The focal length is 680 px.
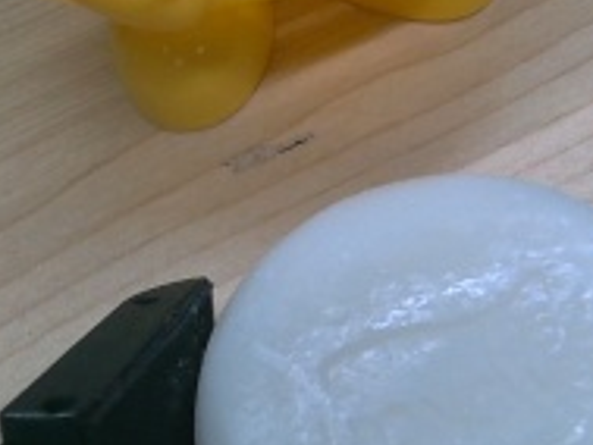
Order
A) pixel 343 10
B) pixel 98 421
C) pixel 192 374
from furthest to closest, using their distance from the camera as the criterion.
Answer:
pixel 343 10 > pixel 192 374 > pixel 98 421

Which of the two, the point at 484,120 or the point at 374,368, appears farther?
the point at 484,120

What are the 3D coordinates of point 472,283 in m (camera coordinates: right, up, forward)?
(0.020, -0.007, 0.076)

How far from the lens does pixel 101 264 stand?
0.133 meters

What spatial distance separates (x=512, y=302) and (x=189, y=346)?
0.040 m

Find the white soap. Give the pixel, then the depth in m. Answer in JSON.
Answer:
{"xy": [465, 424], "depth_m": 0.069}

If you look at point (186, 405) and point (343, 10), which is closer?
point (186, 405)

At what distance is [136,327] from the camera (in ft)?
0.272

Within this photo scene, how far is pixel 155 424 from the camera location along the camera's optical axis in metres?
0.076

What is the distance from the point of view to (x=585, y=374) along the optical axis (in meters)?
0.069

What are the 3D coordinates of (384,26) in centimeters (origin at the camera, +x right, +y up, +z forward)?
(2.0, 4.4, 15.6)

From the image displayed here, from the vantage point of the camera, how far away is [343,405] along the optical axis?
0.237ft

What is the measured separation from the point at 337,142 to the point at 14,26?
0.083 metres

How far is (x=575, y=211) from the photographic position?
0.081 m

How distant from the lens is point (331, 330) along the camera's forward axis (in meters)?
0.077

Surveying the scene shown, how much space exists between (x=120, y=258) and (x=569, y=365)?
8.9 centimetres

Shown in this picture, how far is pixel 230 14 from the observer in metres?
0.140
